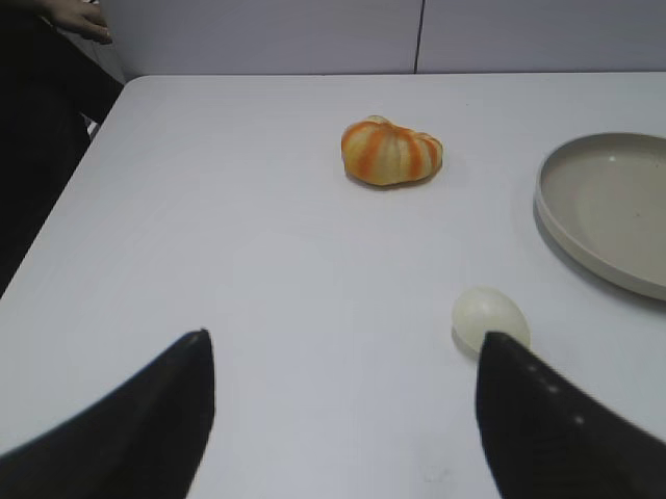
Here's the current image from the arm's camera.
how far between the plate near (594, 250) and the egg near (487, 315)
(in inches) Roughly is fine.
approximately 6 inches
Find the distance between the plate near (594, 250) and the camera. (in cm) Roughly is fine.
approximately 45 centimetres
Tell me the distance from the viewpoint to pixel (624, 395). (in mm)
approximately 353 millimetres
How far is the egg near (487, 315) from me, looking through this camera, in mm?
approximately 370 millimetres
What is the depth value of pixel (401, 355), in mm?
approximately 386 millimetres
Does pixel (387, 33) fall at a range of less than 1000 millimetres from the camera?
yes
